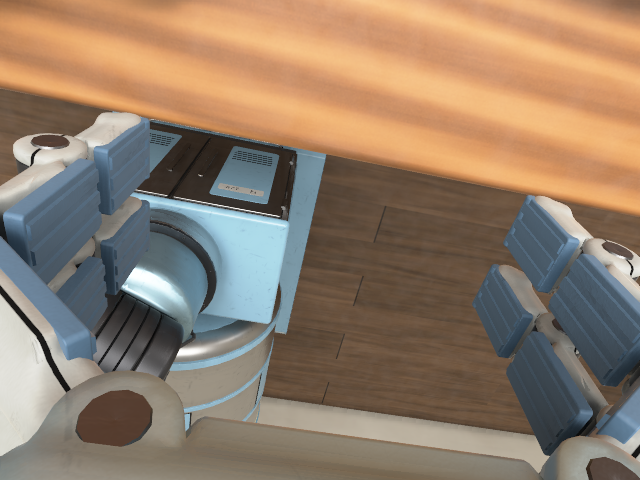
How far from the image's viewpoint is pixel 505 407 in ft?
6.17

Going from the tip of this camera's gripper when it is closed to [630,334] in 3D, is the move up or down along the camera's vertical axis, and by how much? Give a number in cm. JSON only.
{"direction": "down", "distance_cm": 2.7}

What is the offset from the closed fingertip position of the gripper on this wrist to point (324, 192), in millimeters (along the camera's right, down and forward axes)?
(10, -140, 1198)

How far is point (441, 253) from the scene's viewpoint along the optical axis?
4.794 ft

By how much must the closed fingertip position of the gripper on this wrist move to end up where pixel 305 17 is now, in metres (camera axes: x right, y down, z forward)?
(-0.017, -0.199, 0.253)

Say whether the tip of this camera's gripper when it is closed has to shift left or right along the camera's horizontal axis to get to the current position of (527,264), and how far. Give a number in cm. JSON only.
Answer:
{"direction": "right", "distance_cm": 6.1}

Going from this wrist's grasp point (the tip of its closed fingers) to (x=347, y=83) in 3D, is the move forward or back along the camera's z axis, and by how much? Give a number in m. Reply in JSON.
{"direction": "forward", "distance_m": 0.284}

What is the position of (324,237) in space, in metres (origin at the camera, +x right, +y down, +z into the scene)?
(0.015, -0.008, 1.433)

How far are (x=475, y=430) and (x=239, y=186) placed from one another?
170.7 cm

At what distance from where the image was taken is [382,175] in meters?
1.31

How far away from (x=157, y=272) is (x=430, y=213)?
3.220 feet

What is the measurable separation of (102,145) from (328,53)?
352 millimetres

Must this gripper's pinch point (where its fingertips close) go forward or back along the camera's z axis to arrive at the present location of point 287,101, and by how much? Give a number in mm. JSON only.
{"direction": "forward", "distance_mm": 294}

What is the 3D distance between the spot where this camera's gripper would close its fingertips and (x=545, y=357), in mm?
76

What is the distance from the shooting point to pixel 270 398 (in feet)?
6.10

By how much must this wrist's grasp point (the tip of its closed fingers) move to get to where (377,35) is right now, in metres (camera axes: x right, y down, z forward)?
(0.050, -0.186, 0.261)

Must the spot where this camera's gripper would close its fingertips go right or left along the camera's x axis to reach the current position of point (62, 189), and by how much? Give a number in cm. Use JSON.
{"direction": "left", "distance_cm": 5.6}

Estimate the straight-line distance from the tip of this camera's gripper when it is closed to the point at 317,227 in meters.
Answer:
1.26

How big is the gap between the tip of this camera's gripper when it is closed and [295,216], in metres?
1.07

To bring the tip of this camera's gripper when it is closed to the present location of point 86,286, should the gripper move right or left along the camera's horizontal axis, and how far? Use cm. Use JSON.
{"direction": "left", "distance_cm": 6.2}
